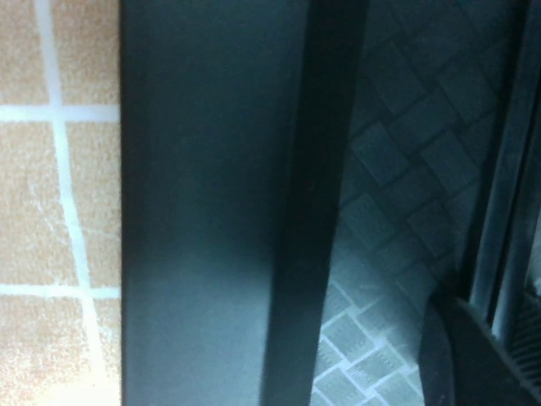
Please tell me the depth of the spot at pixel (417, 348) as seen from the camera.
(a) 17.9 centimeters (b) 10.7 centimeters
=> b
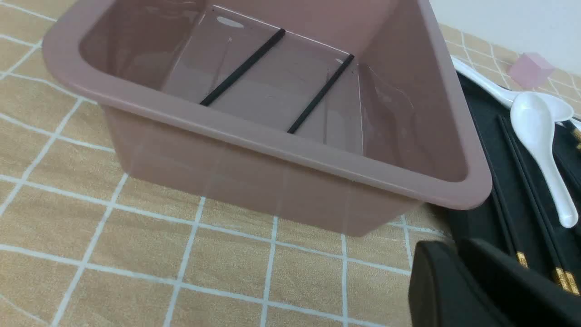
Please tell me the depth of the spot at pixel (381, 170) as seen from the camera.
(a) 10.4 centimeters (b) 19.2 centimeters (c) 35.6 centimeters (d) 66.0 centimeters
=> b
